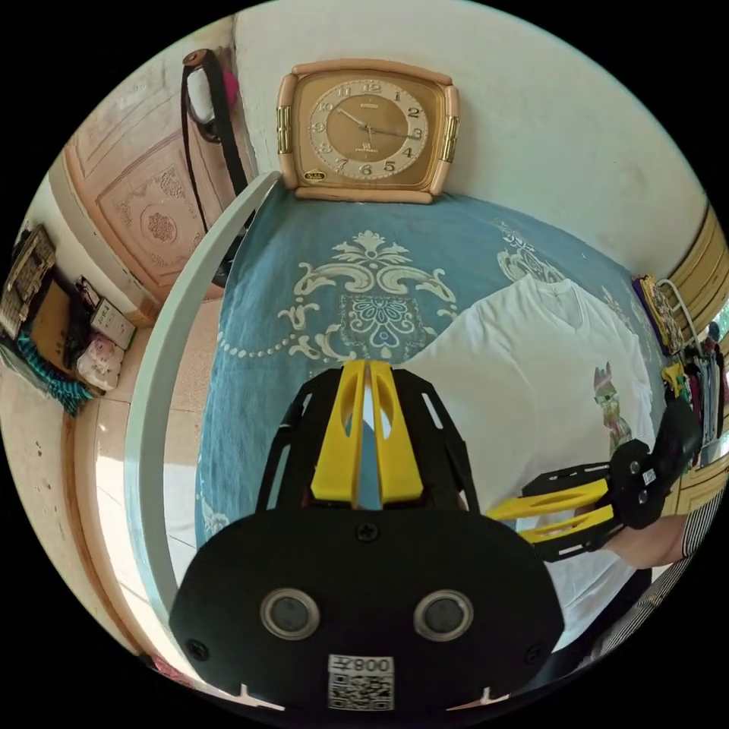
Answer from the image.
Distance from camera: which is greater, pixel (323, 180) or pixel (481, 298)? Format: JSON
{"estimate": "pixel (323, 180)"}
does pixel (528, 267) sit further than 20 centimeters away from the lens
Format: JSON
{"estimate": true}
Please tell me the depth of pixel (226, 427) as seen from the camera. (in centimetres) Format: JSON
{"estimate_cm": 27.7}
Is pixel (250, 279) nearer the camera than pixel (213, 523) is? Format: JSON
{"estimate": false}
how far away is pixel (226, 427) from pixel (326, 335)
(in centimetres) Format: JSON
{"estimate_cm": 21.8}
i need the depth for pixel (326, 335)
(in centimetres) Format: JSON
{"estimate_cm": 34.9}
How far would I have to move to get from pixel (481, 298) to pixel (250, 279) in a straight line, in centimetres? Format: JSON
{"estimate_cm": 49.3}
Could you tell me how far apart pixel (213, 523) and pixel (323, 180) really are, in centimetres? Format: JSON
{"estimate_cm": 84.8}
